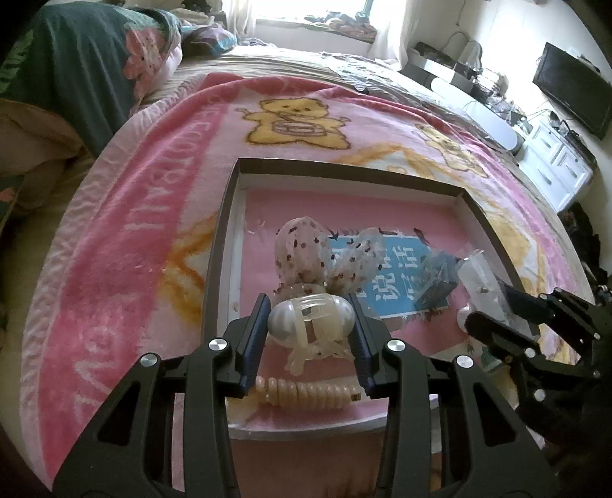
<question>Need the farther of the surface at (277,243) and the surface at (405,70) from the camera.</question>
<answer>The surface at (405,70)</answer>
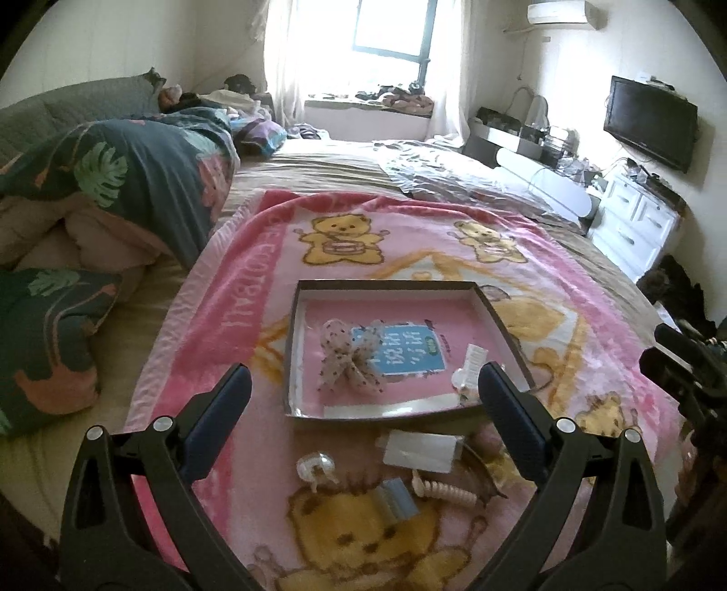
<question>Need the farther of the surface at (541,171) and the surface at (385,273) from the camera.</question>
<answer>The surface at (541,171)</answer>
